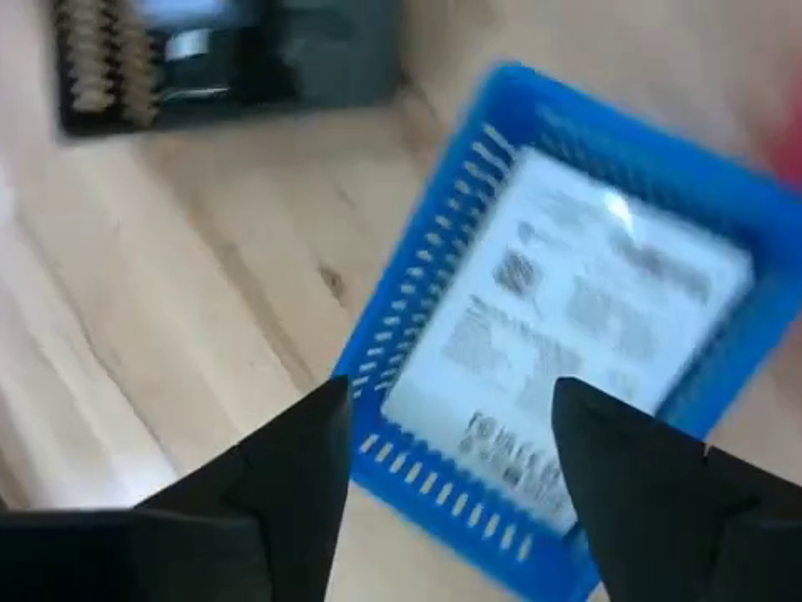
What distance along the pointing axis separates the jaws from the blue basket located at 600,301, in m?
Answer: 0.080 metres.
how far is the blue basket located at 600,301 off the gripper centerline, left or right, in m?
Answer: 0.057 metres right.
